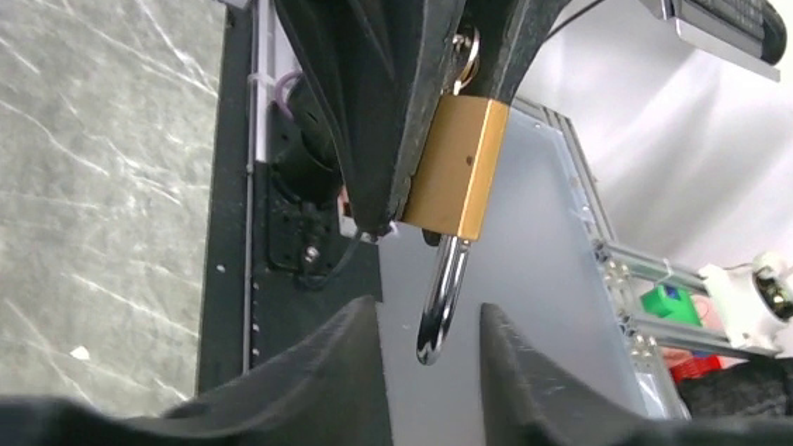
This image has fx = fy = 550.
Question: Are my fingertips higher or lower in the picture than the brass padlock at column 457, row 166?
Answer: Lower

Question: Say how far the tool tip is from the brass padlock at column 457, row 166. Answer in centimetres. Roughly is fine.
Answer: Approx. 5 centimetres

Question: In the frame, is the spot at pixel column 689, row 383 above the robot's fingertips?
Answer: No

